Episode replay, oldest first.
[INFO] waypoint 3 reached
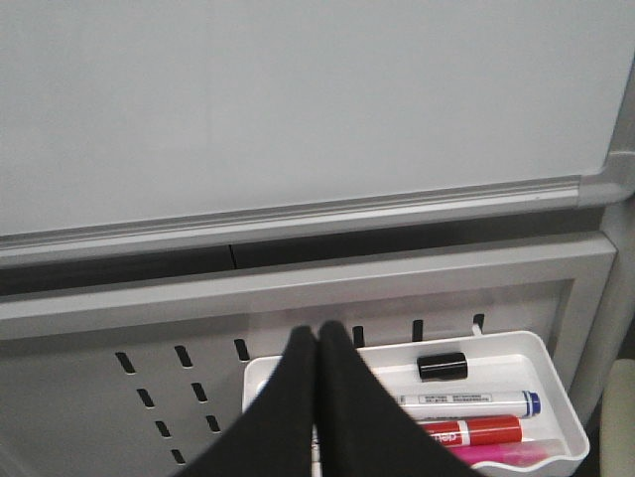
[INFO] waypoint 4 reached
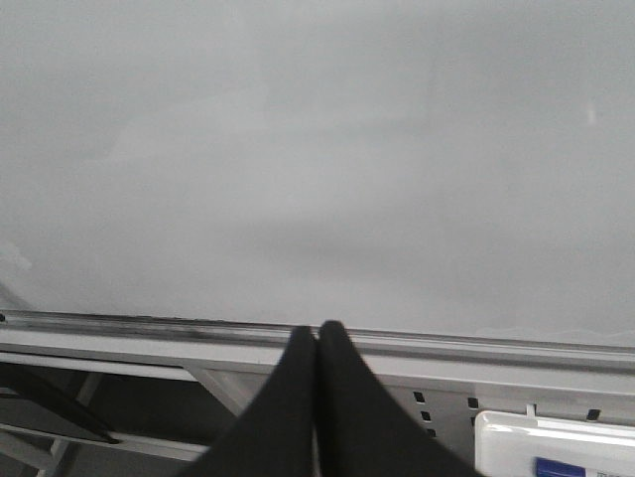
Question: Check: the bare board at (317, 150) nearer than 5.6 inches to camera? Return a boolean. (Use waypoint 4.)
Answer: False

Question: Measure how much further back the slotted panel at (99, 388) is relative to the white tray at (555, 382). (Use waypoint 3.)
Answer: That's about 2.0 inches.

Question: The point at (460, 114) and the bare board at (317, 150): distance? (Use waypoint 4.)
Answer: Roughly 2.3 inches in a straight line.

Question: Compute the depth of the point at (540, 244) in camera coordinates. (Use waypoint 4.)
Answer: Looks like 8.9 inches.

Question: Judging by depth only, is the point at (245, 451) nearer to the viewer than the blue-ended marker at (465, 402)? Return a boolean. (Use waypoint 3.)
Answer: True

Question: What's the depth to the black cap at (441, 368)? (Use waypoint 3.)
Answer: 12.7 inches.

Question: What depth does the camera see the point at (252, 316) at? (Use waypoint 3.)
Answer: It's 12.9 inches away.

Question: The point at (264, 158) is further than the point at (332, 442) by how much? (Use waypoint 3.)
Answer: Depth difference is 7.0 inches.

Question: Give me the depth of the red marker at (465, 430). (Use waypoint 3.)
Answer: It's roughly 11.4 inches from the lens.

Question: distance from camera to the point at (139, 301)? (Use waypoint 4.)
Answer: Depth: 13.1 inches.

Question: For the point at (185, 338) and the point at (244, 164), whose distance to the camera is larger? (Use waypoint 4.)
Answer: It would be the point at (185, 338).

